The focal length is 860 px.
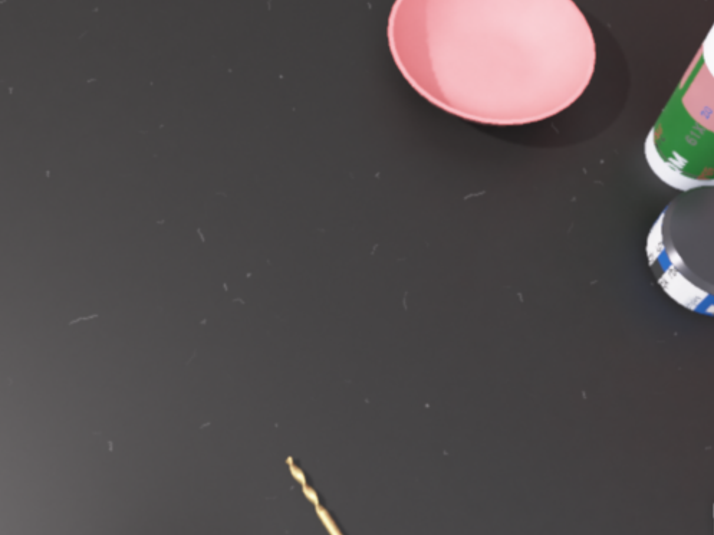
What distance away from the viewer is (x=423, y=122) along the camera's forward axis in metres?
0.612

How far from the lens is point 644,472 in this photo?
1.659 ft

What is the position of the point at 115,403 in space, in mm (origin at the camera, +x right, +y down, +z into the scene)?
(-138, 78, 510)

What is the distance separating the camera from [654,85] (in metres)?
0.641

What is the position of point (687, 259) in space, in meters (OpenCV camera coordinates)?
(0.210, -0.005, 0.533)

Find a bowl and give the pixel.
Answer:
[492,43]

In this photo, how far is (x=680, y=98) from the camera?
0.553 meters

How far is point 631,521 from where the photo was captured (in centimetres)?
49.2

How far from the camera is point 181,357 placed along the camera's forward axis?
0.525m

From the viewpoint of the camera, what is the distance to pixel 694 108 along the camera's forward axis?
0.539 metres

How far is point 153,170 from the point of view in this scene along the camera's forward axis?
0.582 m
